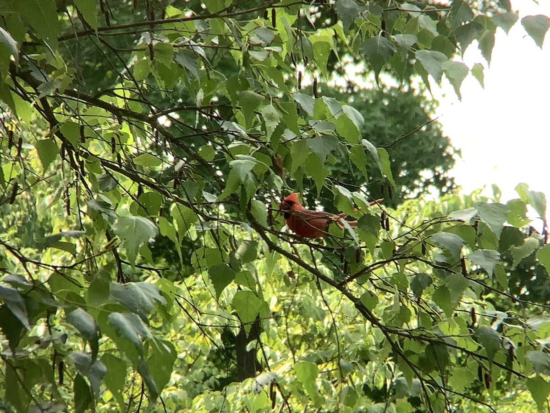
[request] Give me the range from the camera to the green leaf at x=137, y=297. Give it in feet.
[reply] Approximately 3.8 ft.
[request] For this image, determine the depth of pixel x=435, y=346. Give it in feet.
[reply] 5.2 ft, roughly.
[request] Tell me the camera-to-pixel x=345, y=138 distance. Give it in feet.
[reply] 4.8 ft or so.
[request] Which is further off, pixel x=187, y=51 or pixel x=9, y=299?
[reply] Pixel x=187, y=51 is more distant.
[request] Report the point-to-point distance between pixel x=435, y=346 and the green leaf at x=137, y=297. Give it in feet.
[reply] I'd say 2.0 ft.
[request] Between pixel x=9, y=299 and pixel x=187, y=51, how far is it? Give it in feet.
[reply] It comes to 1.9 ft.
